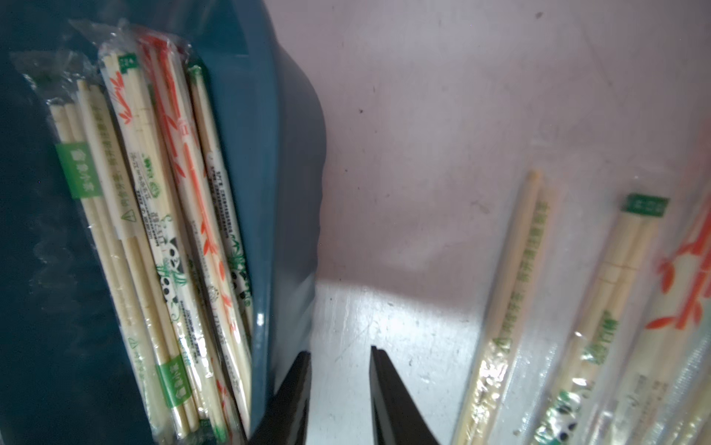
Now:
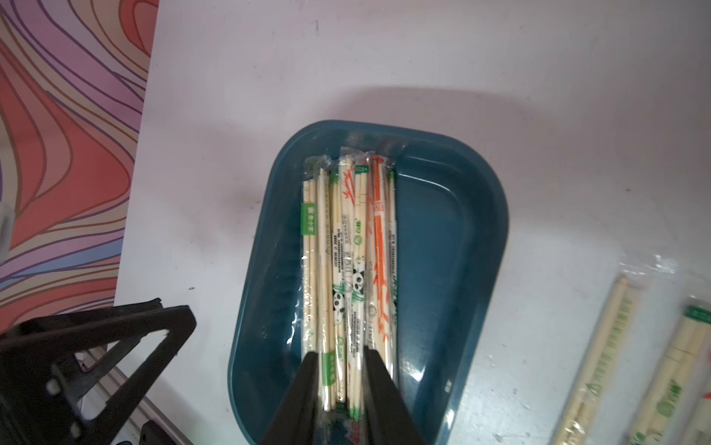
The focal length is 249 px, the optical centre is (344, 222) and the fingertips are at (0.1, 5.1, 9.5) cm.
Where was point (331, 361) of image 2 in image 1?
[176, 373]
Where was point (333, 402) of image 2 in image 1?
[193, 422]
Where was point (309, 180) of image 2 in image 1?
[61, 103]
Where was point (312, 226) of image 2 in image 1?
[91, 182]
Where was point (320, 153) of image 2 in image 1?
[52, 45]
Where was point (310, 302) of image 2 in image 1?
[124, 299]
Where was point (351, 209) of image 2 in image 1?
[136, 140]
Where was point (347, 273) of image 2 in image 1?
[162, 245]
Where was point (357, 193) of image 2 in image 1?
[133, 108]
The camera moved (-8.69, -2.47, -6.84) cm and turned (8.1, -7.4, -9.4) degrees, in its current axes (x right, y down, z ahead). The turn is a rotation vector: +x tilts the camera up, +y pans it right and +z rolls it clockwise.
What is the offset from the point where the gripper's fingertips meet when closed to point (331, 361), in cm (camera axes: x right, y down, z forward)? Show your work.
In image 1: (176, 373)
Lens distortion: small
Corrected for the turn = (176, 373) rotated by (-8.1, 7.4, 9.4) degrees = (182, 382)
Parallax in x = 182 - 331 = -149 px
Pixels from centre = 182 - 344 = -162 px
Depth = (focal length · move right - pixels from centre · move ahead) / parallax = (249 · (-8.69) - (-162) · (-6.84)) / (-149) = (-2163.81 - 1108.08) / (-149) = -3271.89 / (-149) = 22.0 cm
Right of the camera ≈ -1.1 cm
Down from the camera ≈ 11.5 cm
From the fingertips = (right, down, depth) - fingertips = (-1.1, 11.5, 22.0) - (0.1, 5.1, 9.5) = (-1.2, 6.4, 12.5) cm
Between the fingers? no
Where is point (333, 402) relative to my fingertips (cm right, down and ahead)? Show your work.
In image 1: (193, 422)
Lens distortion: small
Corrected for the turn = (193, 422) rotated by (-8.1, 7.4, 9.4) degrees = (185, 440)
Parallax in x = 185 - 333 = -148 px
Pixels from centre = 185 - 344 = -159 px
Depth = (focal length · move right - pixels from centre · move ahead) / parallax = (249 · (-8.69) - (-159) · (-6.84)) / (-148) = (-2163.81 - 1087.56) / (-148) = -3251.37 / (-148) = 22.0 cm
Right of the camera ≈ -1.0 cm
Down from the camera ≈ 14.8 cm
From the fingertips = (right, down, depth) - fingertips = (-1.0, 14.8, 22.0) - (0.1, 5.1, 9.5) = (-1.1, 9.7, 12.5) cm
Between the fingers? no
